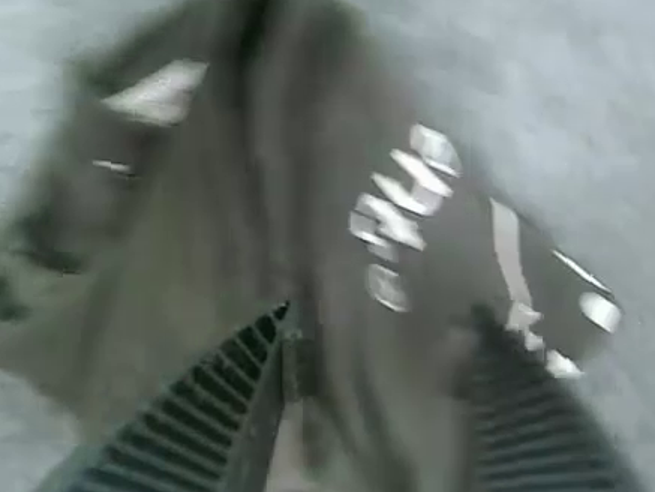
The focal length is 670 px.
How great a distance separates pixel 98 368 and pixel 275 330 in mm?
77

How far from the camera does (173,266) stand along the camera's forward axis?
0.588ft

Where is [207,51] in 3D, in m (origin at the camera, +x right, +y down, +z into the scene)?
(-0.031, -0.049, 0.172)

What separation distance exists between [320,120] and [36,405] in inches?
4.96

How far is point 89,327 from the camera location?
0.591ft

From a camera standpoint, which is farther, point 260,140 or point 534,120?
point 534,120

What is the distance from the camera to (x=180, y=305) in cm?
18.0

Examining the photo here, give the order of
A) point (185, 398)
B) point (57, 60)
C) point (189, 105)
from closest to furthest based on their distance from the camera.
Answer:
point (185, 398), point (189, 105), point (57, 60)

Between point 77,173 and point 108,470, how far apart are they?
0.389 feet

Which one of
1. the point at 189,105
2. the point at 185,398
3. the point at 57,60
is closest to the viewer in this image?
the point at 185,398

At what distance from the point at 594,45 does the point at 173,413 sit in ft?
0.584

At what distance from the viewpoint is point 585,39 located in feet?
0.688

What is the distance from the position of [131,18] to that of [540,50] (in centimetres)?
12.6

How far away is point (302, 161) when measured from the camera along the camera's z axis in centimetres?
17.5

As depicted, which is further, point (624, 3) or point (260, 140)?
point (624, 3)

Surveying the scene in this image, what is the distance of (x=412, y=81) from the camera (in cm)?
20.8

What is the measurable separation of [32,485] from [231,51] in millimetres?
148

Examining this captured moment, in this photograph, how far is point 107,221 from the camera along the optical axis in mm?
181

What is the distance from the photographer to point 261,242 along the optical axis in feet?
0.587

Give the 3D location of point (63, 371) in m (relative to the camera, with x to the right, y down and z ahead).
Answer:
(-0.068, 0.032, 0.182)

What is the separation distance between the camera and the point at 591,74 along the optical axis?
0.694 feet

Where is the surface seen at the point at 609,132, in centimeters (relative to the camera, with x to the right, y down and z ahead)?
(9.2, -3.7, 21.5)

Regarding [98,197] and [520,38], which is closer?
[98,197]
